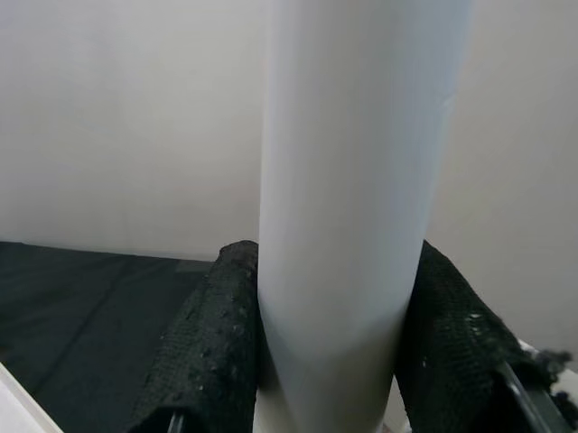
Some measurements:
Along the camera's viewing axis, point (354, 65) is 5 centimeters out.
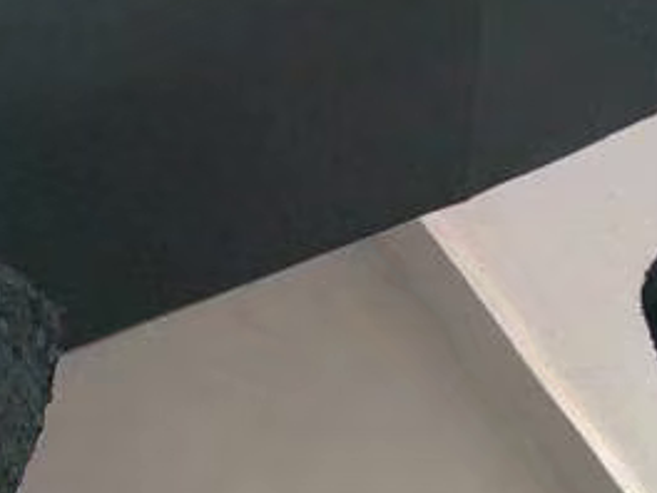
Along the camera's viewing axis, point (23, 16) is 20 centimeters out.
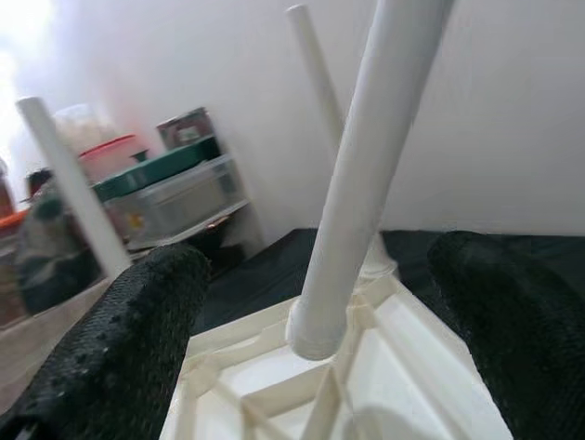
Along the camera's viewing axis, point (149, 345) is 7 centimeters out.
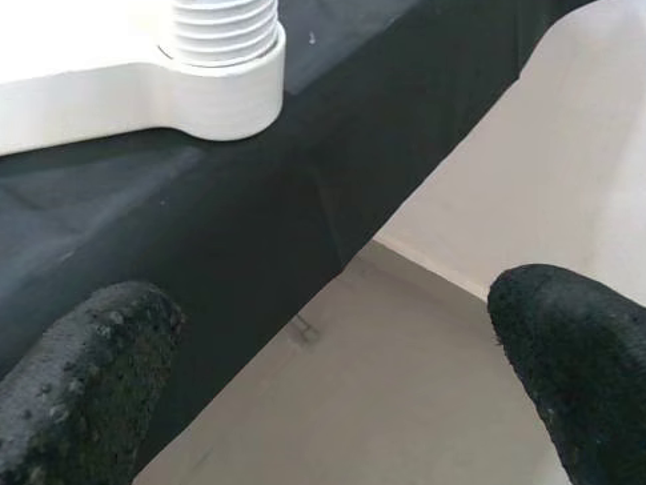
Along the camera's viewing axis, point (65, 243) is 21 centimeters out.
